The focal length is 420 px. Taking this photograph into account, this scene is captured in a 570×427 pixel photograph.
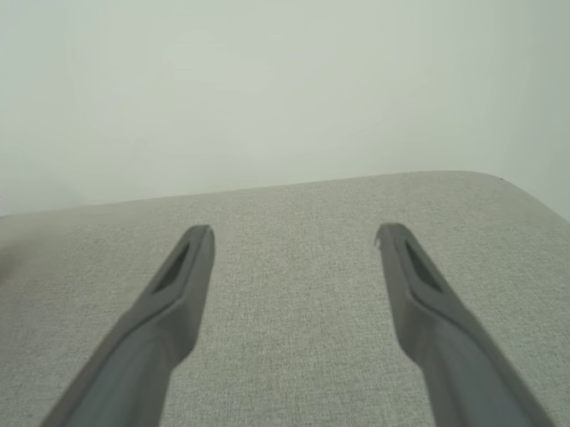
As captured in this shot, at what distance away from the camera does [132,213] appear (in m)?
0.471

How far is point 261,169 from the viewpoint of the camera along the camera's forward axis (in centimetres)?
68.5

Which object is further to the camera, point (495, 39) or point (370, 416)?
point (495, 39)

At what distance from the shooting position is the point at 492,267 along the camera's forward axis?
33.6cm

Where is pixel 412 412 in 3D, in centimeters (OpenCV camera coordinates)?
(7.0, 11.0, 23.5)

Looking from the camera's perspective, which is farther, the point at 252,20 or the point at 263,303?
the point at 252,20

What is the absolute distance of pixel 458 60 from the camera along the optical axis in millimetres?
621

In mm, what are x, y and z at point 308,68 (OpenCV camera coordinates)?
(36, -215, 618)

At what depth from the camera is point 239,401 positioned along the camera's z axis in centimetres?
24.6

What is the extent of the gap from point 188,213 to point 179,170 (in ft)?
0.792

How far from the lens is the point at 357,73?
624mm

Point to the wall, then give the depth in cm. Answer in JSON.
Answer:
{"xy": [282, 24], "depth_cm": 59.0}

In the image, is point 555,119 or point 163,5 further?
point 555,119

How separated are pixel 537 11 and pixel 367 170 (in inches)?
13.07

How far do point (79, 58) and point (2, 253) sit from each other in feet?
1.055

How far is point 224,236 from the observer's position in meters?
0.405

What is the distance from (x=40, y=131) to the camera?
2.100 ft

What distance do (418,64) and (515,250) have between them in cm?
36.7
